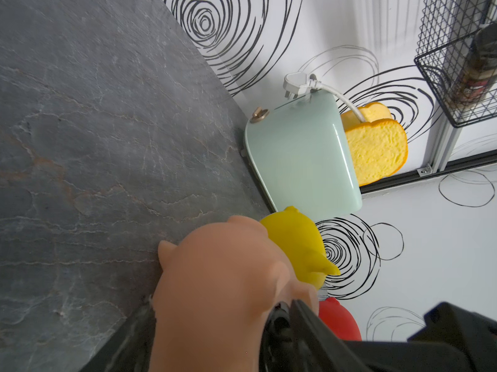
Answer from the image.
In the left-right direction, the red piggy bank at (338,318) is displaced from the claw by 205 mm right.
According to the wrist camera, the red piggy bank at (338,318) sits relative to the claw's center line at 269 mm down.
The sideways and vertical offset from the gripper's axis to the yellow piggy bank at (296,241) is 96 mm right and 90 mm down.
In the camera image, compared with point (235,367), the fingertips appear higher.
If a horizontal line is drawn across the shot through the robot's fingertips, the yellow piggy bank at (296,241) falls above it.
